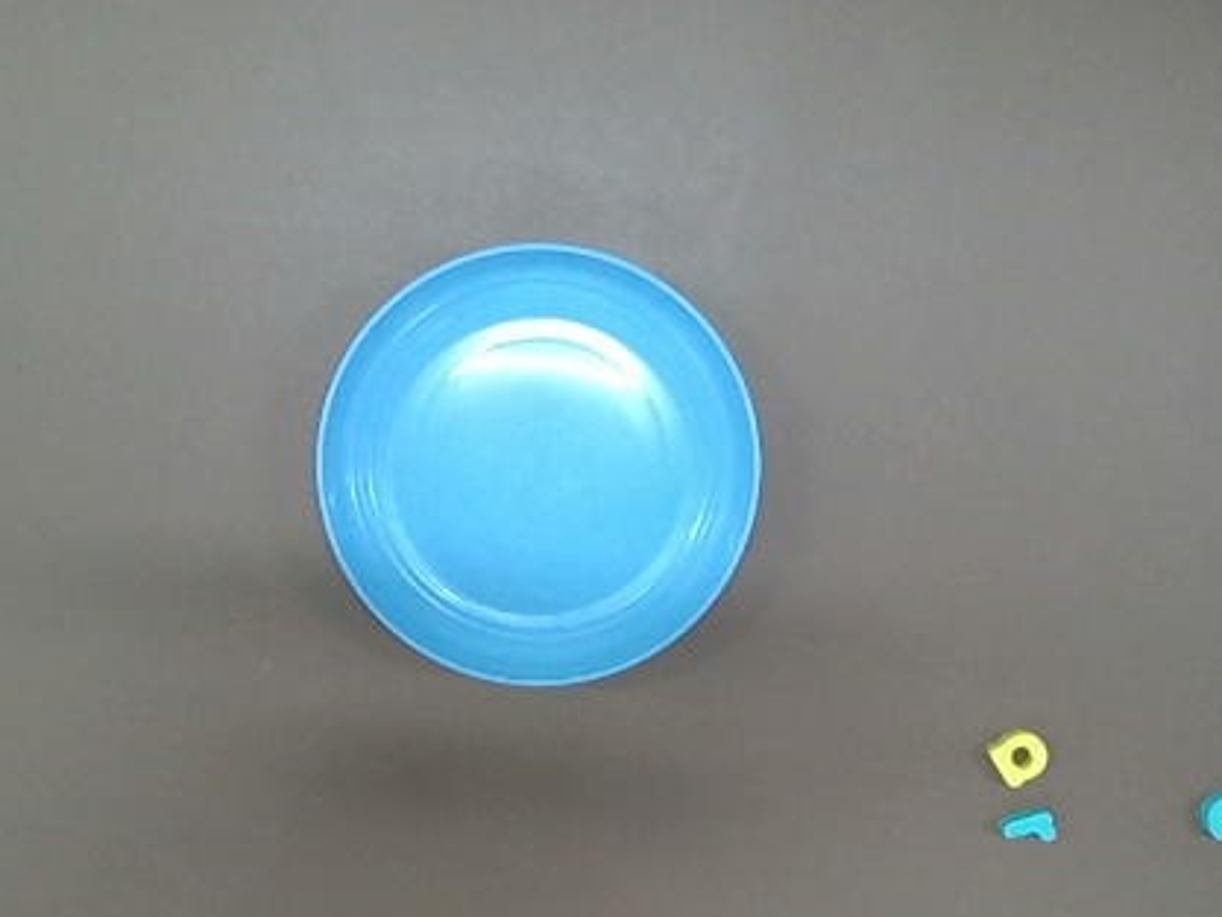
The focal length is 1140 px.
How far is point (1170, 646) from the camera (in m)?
0.554
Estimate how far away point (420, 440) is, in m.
0.521
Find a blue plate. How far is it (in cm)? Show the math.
Pixel: (537, 470)
Opposite edges: (315, 465), (763, 465)
Size in pixels = 763 - 315 = 448 px
Actual size ≈ 20.0 cm
Distance = focal length * actual size / size in pixels = 1140 * 20.0 / 448 = 50.9 cm
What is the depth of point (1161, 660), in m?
0.556
